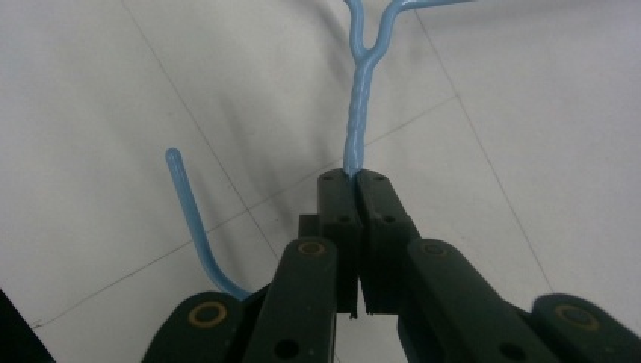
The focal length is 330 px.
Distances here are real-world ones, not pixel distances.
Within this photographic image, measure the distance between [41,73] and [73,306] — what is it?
9.5 centimetres

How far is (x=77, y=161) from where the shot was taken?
0.422ft

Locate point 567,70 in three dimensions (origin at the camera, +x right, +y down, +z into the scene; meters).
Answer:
(0.093, -0.042, 0.123)

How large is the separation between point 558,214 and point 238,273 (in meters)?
0.132

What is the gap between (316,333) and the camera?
1.89 inches

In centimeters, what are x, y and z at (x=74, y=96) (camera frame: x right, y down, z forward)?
(-9.4, -3.3, 12.5)

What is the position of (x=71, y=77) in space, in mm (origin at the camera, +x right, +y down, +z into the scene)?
(-94, -39, 124)

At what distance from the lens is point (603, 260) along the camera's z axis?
134 mm

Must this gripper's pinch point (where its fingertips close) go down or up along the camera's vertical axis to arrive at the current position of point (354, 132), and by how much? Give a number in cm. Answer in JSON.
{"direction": "up", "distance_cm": 2.4}

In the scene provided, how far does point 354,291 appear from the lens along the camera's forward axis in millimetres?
76

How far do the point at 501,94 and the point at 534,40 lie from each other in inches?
0.88

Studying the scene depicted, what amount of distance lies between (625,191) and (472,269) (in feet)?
0.377

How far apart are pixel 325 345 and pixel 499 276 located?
0.117 meters

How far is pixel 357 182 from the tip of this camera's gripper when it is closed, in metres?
0.017

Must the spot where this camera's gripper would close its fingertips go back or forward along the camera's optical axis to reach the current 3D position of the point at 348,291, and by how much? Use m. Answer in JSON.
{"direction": "back", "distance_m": 0.037}

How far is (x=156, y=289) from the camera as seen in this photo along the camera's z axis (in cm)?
13.7

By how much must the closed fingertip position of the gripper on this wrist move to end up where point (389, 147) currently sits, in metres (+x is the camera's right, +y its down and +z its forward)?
(0.018, -0.020, 0.015)

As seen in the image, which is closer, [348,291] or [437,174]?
[348,291]

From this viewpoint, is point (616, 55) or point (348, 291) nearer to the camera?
point (348, 291)

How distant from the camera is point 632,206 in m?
0.131

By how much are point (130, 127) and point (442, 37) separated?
123 mm

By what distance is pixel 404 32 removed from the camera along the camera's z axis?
0.397 feet

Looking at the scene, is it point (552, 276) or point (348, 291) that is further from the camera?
point (552, 276)

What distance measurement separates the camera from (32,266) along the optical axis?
0.136 metres

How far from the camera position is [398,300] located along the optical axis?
0.246 ft
